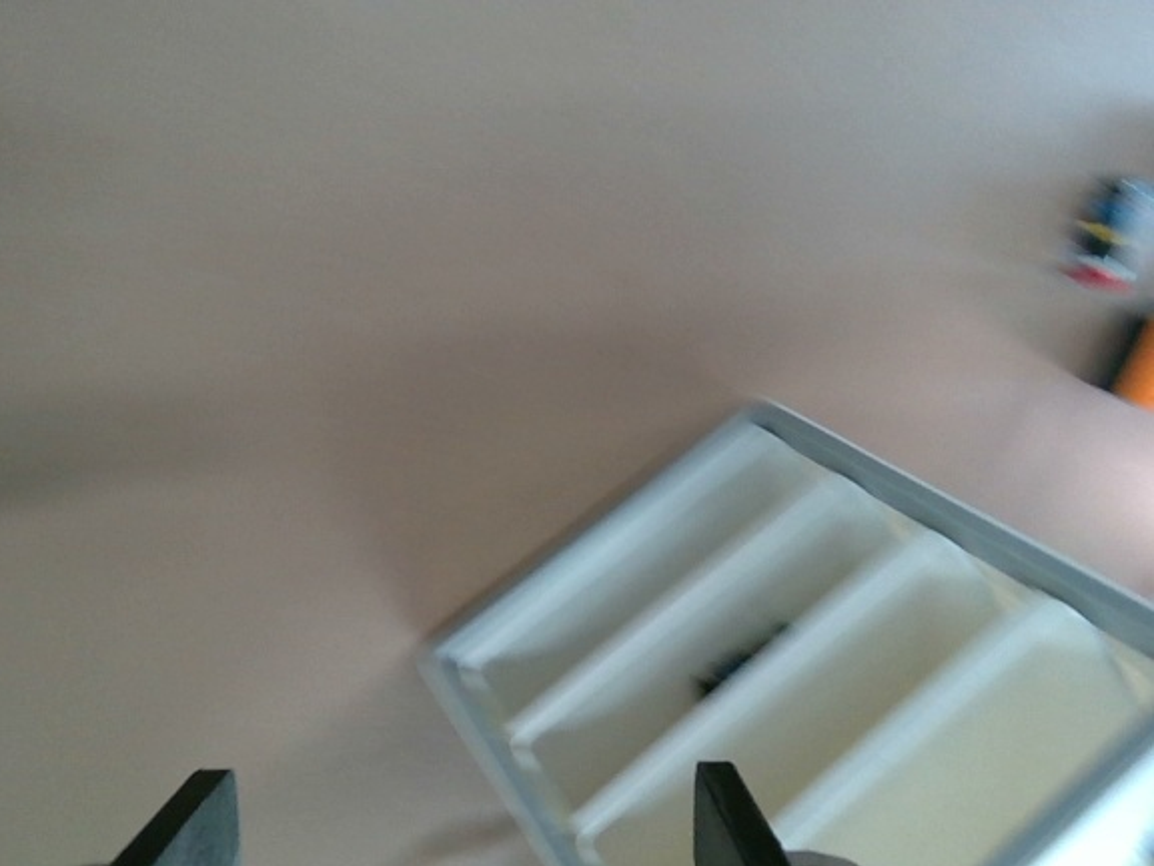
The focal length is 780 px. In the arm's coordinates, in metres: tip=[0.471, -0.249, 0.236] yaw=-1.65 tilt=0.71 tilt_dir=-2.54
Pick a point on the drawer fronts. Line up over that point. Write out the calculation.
Drawer fronts: at (812, 662)
Where the gripper would land: (221, 347)
Error right in the image: about 0.248 m
Error up in the image: about -0.187 m
Image right, in the arm's axes = (cos(yaw), sin(yaw)) = (cos(-1.65), sin(-1.65)) = (-0.079, -0.997)
Image up, in the arm's axes = (-sin(yaw), cos(yaw)) = (0.997, -0.079)
Move = error right * image right + error up * image up = 0.248 * (-0.079, -0.997) + (-0.187) * (0.997, -0.079) = (-0.206, -0.232) m
New position = tip + move = (0.471, -0.249) + (-0.206, -0.232) = (0.265, -0.481) m
Length of the move = sqrt((-0.206)^2 + (-0.232)^2) = 0.310 m
Lined up to begin with (within 0.02 m)? 0.310 >= 0.02, so no
